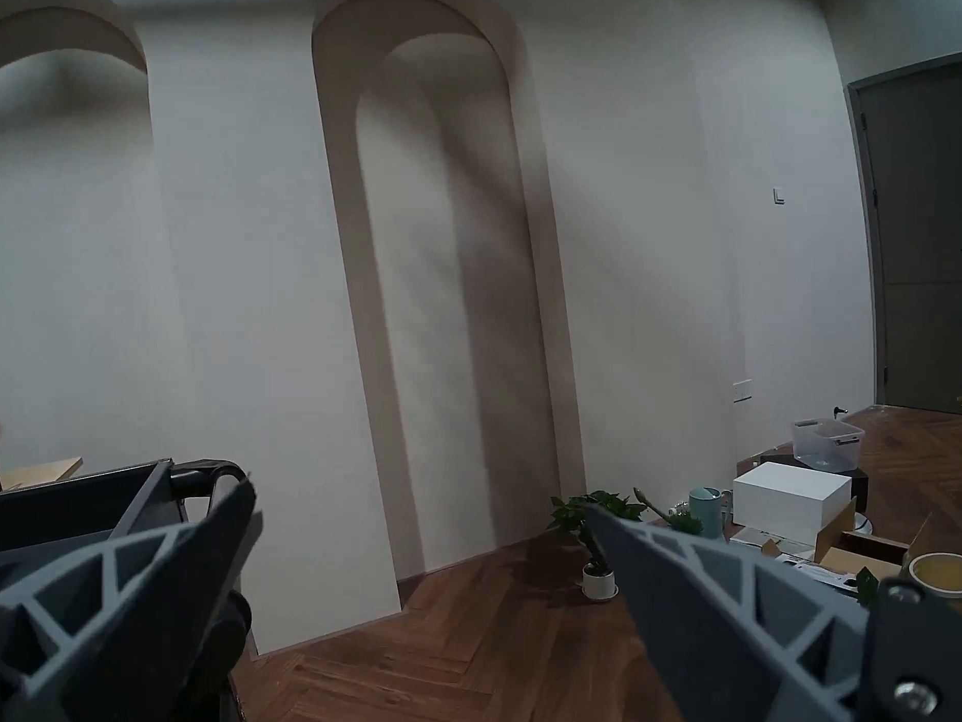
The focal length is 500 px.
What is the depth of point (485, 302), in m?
1.919
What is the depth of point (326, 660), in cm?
145.3
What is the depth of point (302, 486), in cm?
153.1
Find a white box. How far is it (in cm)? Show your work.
Location: (791, 502)
Edge pixels: (733, 491), (839, 513)
Size in pixels = √((839 − 733)² + (513 − 491)²) = 108 px
True size ≈ 30.5 cm
Depth = focal length × true size ÷ size in pixels = 500 × 30.5 ÷ 108 = 141.2 cm
